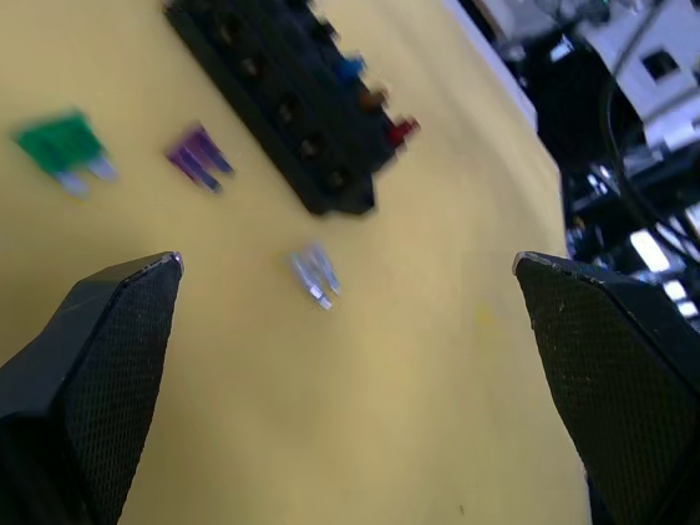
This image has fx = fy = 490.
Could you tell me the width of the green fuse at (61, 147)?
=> roughly 16 mm
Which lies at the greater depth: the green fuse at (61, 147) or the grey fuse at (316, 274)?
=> The grey fuse is the farther one.
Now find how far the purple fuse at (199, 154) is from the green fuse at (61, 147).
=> About 44 mm, straight-line.
